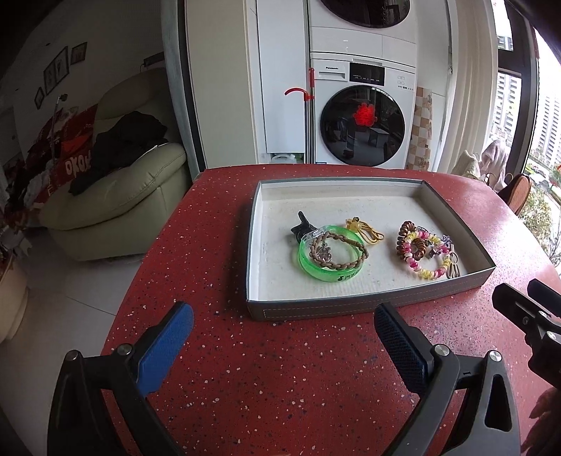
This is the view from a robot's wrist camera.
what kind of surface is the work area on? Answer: a speckled dark red tabletop
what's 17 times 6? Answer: 102
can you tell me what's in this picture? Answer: a robot gripper reaches over a red speckled table where a shallow tray holds bracelets and other small items, with an armchair and stacked laundry machines behind.
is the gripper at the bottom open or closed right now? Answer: open
I need to know which of the surface at (367, 328) and the speckled red tabletop seen at (281, 387) is farther from the camera. Answer: The surface at (367, 328)
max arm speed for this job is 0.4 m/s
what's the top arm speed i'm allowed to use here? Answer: the arm speed is capped at 0.4 m/s.
